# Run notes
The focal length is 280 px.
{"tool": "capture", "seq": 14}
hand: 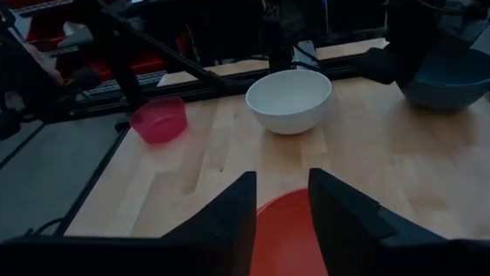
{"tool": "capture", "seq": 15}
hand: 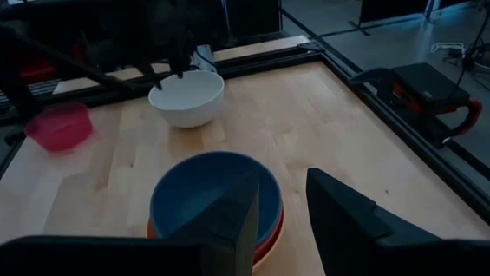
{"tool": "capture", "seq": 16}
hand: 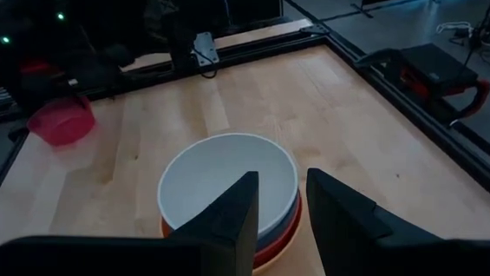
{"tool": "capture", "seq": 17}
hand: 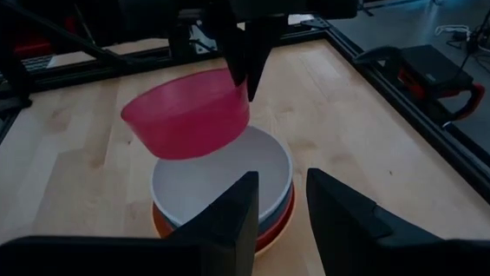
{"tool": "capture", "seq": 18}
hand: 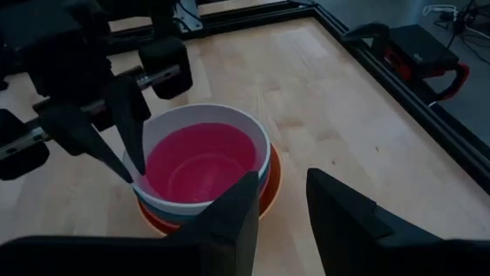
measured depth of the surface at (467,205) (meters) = 0.335
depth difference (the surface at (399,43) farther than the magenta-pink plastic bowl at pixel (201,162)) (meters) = 1.146
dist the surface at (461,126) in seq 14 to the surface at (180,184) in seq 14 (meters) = 0.466
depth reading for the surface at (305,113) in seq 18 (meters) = 0.473
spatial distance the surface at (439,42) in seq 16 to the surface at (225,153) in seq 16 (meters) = 2.861
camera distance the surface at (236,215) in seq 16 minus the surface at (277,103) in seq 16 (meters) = -0.502
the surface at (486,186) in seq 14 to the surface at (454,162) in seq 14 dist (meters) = 0.049
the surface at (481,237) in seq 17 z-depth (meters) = 0.323
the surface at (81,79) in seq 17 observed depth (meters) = 0.664
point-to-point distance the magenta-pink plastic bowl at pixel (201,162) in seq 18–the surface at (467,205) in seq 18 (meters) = 0.332
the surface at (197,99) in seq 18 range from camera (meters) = 0.521
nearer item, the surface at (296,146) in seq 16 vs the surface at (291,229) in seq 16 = surface at (291,229) in seq 16
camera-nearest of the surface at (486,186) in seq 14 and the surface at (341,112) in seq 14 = surface at (486,186) in seq 14
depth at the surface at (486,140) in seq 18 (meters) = 1.515
